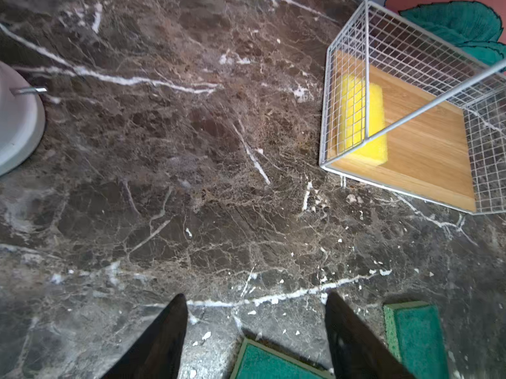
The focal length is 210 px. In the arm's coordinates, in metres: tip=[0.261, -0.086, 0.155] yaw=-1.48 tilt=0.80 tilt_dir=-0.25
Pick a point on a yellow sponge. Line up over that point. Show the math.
Yellow sponge: pixel (371, 154)
Spot straight below the gripper: (211, 272)
Error right in the picture ~ 0.201 m
Error up in the picture ~ 0.137 m
Picture right, in the arm's axes = (cos(yaw), sin(yaw)) = (cos(-1.48), sin(-1.48)) = (0.091, -0.996)
Picture up, in the arm's axes = (-sin(yaw), cos(yaw)) = (0.996, 0.091)
Move = error right * picture right + error up * picture up = 0.201 * (0.091, -0.996) + 0.137 * (0.996, 0.091) = (0.155, -0.188) m
Goal = tip + move = (0.261, -0.086) + (0.155, -0.188) = (0.416, -0.274) m
Distance to move = sqrt(0.155**2 + (-0.188)**2) = 0.244 m
Already lined up (within 0.02 m)? 0.244 >= 0.02, so no
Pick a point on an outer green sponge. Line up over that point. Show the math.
Outer green sponge: pixel (413, 330)
Spot straight below the gripper: (211, 272)
Error right in the picture ~ 0.244 m
Error up in the picture ~ -0.068 m
Picture right, in the arm's axes = (cos(yaw), sin(yaw)) = (cos(-1.48), sin(-1.48)) = (0.091, -0.996)
Picture up, in the arm's axes = (-sin(yaw), cos(yaw)) = (0.996, 0.091)
Move = error right * picture right + error up * picture up = 0.244 * (0.091, -0.996) + (-0.068) * (0.996, 0.091) = (-0.046, -0.249) m
Goal = tip + move = (0.261, -0.086) + (-0.046, -0.249) = (0.215, -0.335) m
Distance to move = sqrt((-0.046)**2 + (-0.249)**2) = 0.253 m
Already lined up (within 0.02 m)? 0.253 >= 0.02, so no
